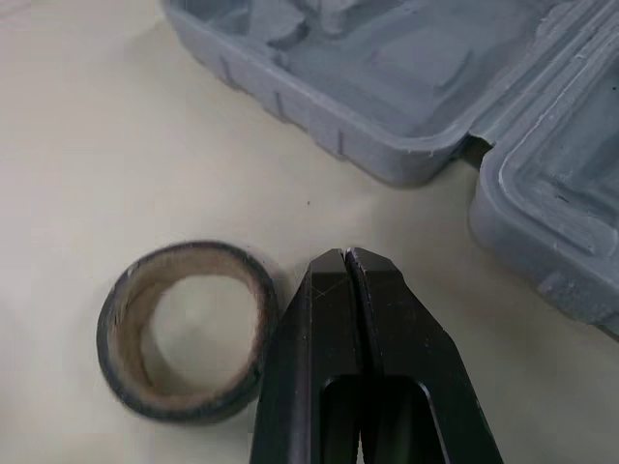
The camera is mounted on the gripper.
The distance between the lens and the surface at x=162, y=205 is 4in.
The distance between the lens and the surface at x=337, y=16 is 6in.
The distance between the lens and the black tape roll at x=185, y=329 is 4in.
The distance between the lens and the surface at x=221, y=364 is 3in.
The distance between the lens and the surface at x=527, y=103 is 4in.
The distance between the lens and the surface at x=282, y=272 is 4in.
